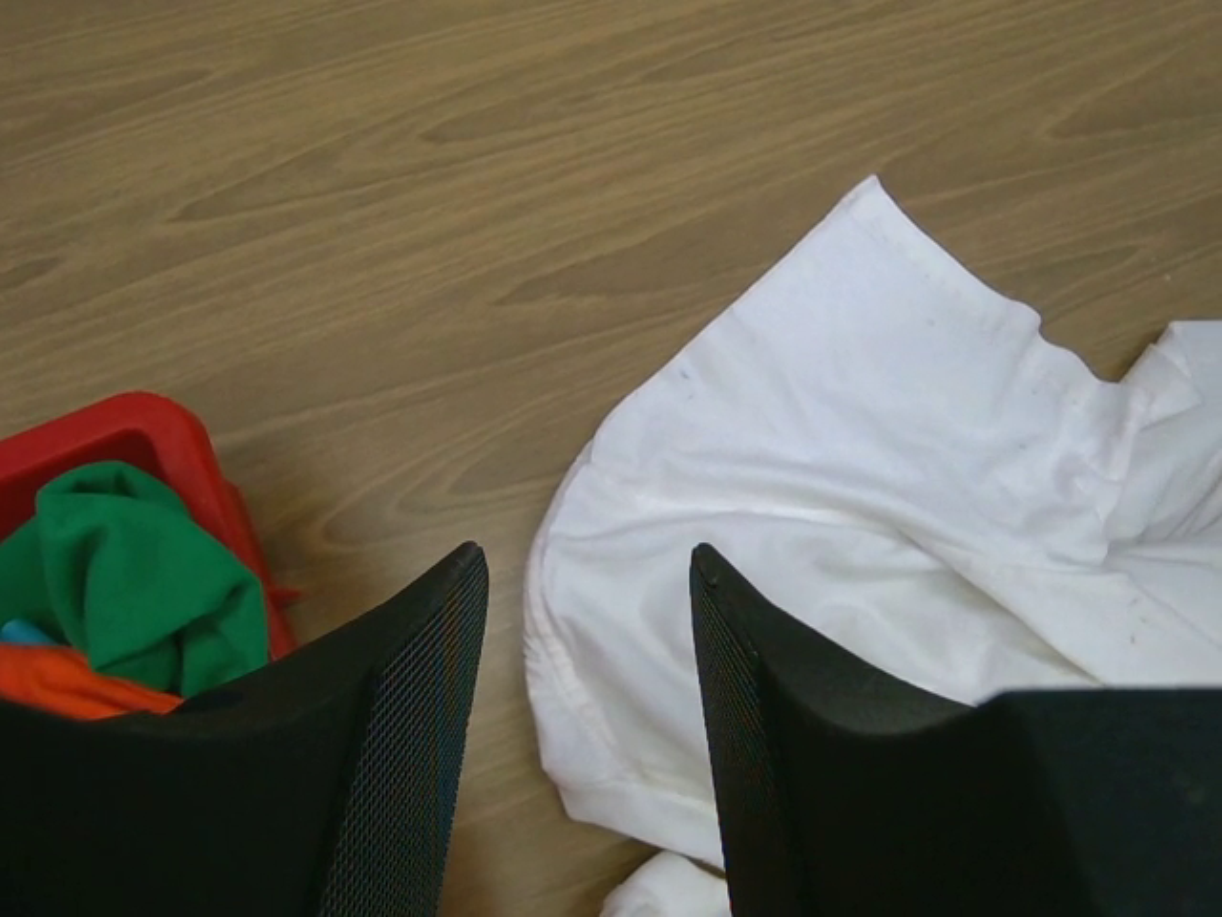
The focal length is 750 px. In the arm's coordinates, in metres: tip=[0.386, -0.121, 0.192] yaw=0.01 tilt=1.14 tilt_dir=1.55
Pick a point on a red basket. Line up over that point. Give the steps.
Red basket: at (146, 430)
Where the gripper would land: (577, 614)
Gap right in the picture ≈ -0.142 m
Gap up in the picture ≈ 0.055 m
Picture right, in the arm's axes = (cos(yaw), sin(yaw)) = (cos(0.01), sin(0.01)) = (1.000, 0.010)
Picture up, in the arm's axes = (-sin(yaw), cos(yaw)) = (-0.010, 1.000)
Move = gap right × picture right + gap up × picture up = -0.142 × (1.000, 0.010) + 0.055 × (-0.010, 1.000) = (-0.143, 0.054) m
Target = tip + move = (0.386, -0.121) + (-0.143, 0.054) = (0.243, -0.067) m
Distance to move = √((-0.143)² + 0.054²) = 0.153 m
Lined up to begin with (within 0.02 m)? 0.153 ≥ 0.02, so no
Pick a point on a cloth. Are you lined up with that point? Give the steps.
Cloth: at (990, 516)
Where the gripper would land: (577, 614)
Gap right in the picture ≈ 0.177 m
Gap up in the picture ≈ 0.041 m
Picture right, in the arm's axes = (cos(yaw), sin(yaw)) = (cos(0.01), sin(0.01)) = (1.000, 0.010)
Picture up, in the arm's axes = (-sin(yaw), cos(yaw)) = (-0.010, 1.000)
Move = gap right × picture right + gap up × picture up = 0.177 × (1.000, 0.010) + 0.041 × (-0.010, 1.000) = (0.177, 0.043) m
Target = tip + move = (0.386, -0.121) + (0.177, 0.043) = (0.563, -0.078) m
Distance to move = √(0.177² + 0.043²) = 0.182 m
Lined up (within 0.02 m)? 0.182 ≥ 0.02, so no
